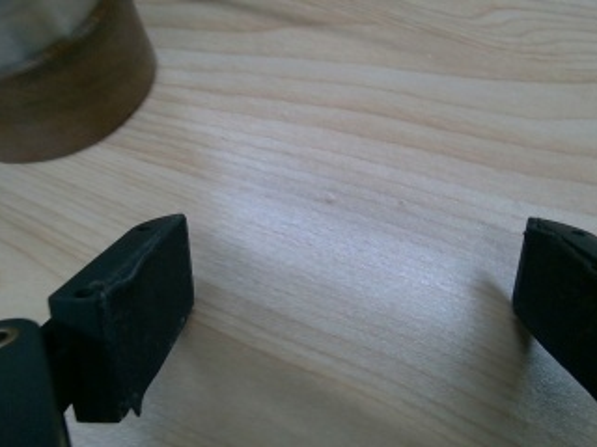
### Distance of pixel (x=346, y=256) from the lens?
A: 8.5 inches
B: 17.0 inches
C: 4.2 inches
C

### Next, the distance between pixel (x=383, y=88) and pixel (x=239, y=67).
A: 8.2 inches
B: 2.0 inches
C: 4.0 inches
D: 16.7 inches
B

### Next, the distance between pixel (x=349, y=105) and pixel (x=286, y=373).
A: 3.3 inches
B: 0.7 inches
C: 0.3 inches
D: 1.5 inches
A

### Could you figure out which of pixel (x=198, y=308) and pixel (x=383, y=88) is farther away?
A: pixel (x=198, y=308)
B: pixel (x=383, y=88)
B

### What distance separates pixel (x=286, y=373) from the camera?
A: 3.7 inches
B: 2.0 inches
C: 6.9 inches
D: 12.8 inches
A

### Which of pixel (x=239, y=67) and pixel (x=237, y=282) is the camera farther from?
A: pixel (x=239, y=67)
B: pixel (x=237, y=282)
A

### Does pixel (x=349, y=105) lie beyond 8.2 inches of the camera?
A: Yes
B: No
B

